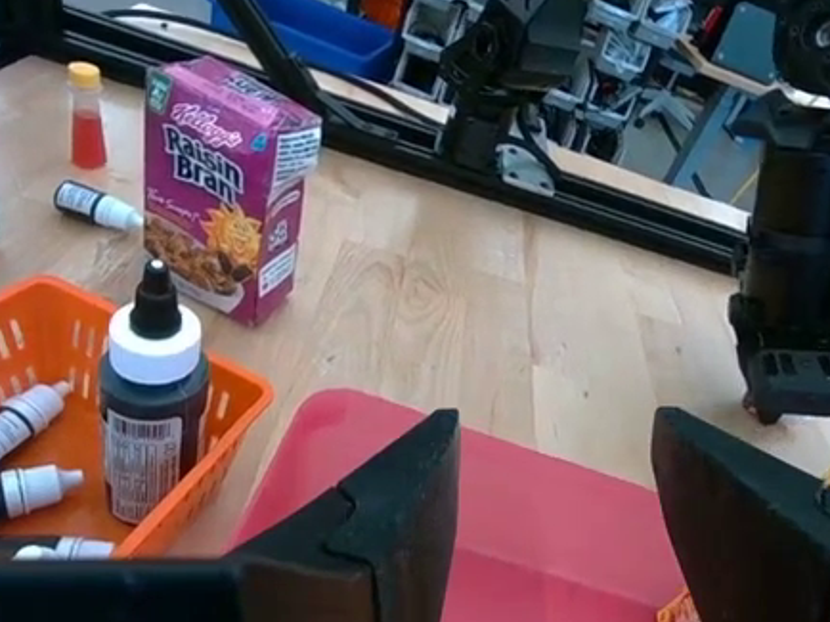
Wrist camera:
In a left-right flipped copy of this image, is the dark bottle located at x=150, y=410 to the right or left of the gripper? right
In a 1x2 grid whose cells are indexed by decreasing x, which cell contains the pink-purple Raisin Bran carton located at x=226, y=178, column 1 or column 0? column 1
